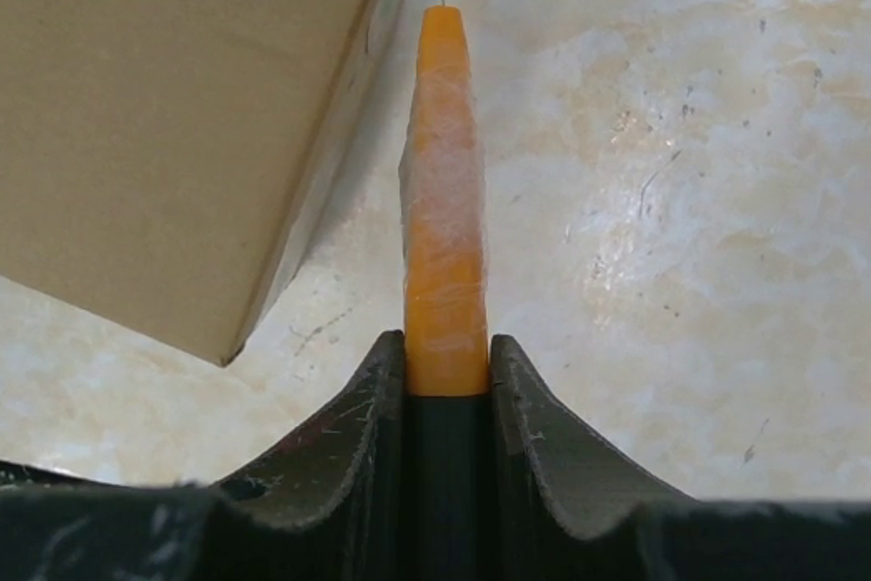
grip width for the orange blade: 1.5 centimetres.
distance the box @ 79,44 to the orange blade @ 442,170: 10.4 centimetres.
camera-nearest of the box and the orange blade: The orange blade.
